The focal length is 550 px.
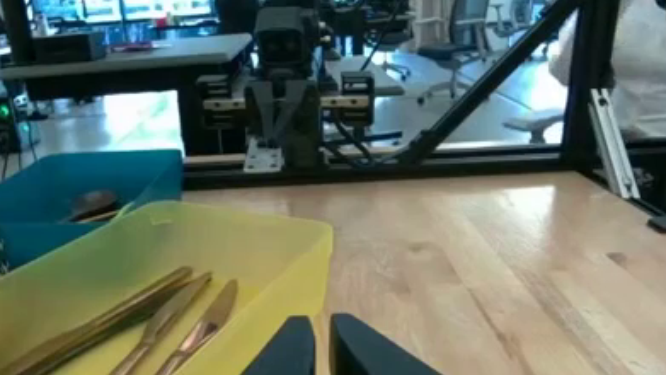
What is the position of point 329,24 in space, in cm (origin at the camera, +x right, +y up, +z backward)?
(-0.7, 18.6, -65.9)

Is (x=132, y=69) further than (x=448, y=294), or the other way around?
(x=132, y=69)

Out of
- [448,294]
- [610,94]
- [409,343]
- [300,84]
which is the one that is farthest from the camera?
[610,94]

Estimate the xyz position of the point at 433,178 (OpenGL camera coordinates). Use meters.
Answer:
(0.131, 0.011, -0.767)

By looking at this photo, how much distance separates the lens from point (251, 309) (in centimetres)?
32.8

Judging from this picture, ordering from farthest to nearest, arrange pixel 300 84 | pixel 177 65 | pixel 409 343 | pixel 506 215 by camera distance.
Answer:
1. pixel 177 65
2. pixel 506 215
3. pixel 300 84
4. pixel 409 343

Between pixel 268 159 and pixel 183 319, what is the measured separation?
392 mm

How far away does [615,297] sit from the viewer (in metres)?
0.46

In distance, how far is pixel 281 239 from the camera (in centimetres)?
46.1

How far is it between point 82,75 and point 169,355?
89.3 cm

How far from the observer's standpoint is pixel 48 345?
1.265ft

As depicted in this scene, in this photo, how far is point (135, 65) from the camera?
1.09m

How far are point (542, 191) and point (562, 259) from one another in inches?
7.73

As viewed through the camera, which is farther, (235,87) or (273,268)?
(235,87)

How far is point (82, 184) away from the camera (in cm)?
72.2

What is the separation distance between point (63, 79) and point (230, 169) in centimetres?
54.3

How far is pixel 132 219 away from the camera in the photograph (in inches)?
18.86

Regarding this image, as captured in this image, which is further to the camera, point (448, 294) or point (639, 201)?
point (639, 201)

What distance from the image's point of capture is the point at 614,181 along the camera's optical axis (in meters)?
0.70

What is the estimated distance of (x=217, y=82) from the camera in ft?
1.93

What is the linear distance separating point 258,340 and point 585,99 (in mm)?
579

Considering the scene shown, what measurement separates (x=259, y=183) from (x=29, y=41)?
0.64m

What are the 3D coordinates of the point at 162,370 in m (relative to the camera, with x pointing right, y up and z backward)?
(-0.118, -0.127, -0.363)
